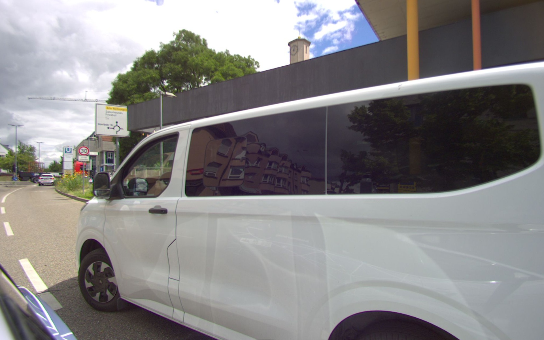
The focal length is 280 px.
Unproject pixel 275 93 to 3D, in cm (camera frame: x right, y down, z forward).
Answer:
(5, -51, 195)

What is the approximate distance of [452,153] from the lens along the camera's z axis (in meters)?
1.26

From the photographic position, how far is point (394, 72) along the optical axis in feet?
4.42

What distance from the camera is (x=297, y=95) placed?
161cm

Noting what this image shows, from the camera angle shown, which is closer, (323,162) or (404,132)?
(404,132)

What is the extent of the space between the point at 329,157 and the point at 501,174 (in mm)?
764

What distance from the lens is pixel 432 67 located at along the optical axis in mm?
1328

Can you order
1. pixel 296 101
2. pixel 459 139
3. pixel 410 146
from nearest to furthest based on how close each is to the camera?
pixel 459 139 < pixel 410 146 < pixel 296 101

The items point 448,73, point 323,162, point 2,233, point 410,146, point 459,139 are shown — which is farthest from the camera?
point 2,233

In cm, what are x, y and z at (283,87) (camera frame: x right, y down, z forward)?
(10, -51, 182)

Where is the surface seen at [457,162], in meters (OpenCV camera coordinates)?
(0.88, -0.03, 1.31)

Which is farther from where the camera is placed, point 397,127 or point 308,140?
point 308,140

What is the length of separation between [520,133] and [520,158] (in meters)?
0.13

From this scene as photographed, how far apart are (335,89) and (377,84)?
29cm

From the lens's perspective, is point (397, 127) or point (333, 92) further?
point (333, 92)

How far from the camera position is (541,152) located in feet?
3.79

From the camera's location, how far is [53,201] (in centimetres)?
1562

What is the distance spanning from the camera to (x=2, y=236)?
699cm

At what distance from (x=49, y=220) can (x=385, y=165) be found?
1105 centimetres

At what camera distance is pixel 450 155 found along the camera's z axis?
1352 mm

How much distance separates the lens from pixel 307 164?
5.51 feet

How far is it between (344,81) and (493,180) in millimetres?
816

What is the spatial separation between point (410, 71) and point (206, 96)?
153 centimetres
